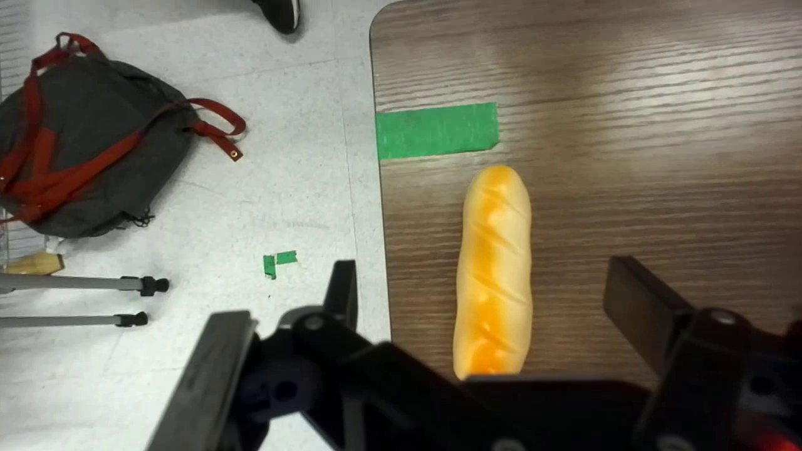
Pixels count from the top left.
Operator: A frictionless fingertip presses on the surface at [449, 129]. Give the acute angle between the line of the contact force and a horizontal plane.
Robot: Around 89 degrees.
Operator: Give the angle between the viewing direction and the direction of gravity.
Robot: Around 7 degrees.
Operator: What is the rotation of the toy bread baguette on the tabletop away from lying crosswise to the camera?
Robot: Around 87 degrees.
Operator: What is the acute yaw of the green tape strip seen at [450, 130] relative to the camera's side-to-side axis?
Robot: Around 4 degrees.
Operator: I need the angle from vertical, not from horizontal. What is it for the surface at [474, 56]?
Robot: Around 90 degrees.
